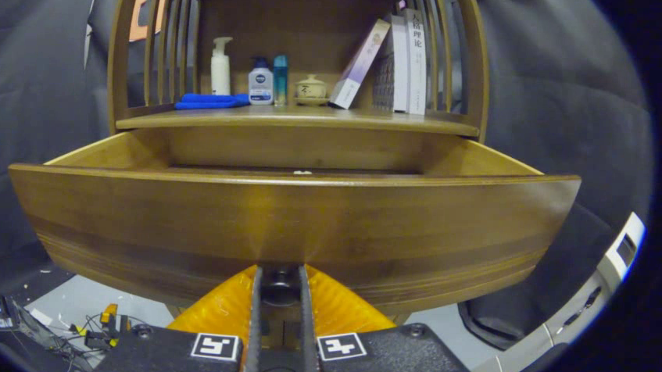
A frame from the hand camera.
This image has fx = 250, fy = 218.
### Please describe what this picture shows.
A gripper with orange fingers is positioned at the knob of an open wooden drawer, above which a shelf holds bottles, a small lidded jar, a folded blue cloth and several books.

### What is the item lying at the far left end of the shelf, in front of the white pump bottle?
A folded blue cloth

### Estimate the distance from the camera to the countertop near (298, 119). Answer in inches.
The depth is 11.4 in.

### Please report the distance between the lens and the folded blue cloth near (212, 101). Answer in inches.
Estimated at 17.6 in.

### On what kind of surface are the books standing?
The books are standing on a brown wooden shelf.

### How far away does the slim teal bottle near (280, 78) sit from the point where this was shot in inches?
Maybe 21.4 in.

